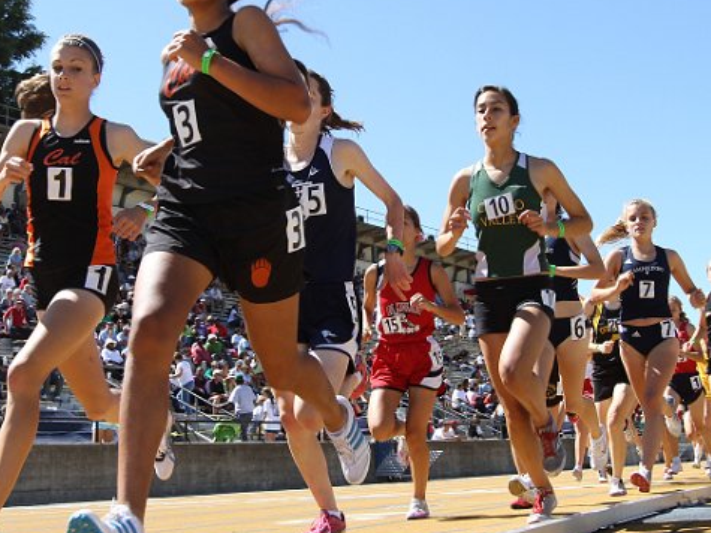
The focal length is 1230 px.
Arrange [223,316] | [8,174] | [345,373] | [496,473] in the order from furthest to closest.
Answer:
[223,316] → [496,473] → [345,373] → [8,174]

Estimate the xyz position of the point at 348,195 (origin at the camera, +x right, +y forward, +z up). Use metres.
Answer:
(-0.04, 7.29, 0.42)

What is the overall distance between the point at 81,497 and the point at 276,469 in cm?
458

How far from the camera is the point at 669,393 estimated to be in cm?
1731

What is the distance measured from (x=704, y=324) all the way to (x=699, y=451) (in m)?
6.73

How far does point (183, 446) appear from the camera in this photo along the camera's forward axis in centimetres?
1824

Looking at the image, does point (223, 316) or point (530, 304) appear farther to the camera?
point (223, 316)

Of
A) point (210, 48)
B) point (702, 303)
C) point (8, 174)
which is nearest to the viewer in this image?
point (210, 48)

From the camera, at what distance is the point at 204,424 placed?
2093 centimetres

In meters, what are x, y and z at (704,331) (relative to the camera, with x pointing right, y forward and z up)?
(3.99, 14.04, -0.75)

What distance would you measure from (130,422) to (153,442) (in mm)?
104

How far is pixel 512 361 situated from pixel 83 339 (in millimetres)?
2673

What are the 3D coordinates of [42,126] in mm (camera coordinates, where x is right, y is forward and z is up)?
(-1610, 6393, 721)

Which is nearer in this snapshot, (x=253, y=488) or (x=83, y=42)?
(x=83, y=42)

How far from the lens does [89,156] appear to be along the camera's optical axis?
20.4ft

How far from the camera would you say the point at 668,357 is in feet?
36.2

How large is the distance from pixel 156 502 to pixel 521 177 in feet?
26.0

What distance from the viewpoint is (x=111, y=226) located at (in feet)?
20.2

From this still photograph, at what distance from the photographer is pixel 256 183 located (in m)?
4.74

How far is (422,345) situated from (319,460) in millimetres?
2678

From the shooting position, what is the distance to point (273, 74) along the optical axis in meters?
4.63

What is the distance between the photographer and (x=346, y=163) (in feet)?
23.8

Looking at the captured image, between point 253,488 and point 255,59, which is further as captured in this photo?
point 253,488
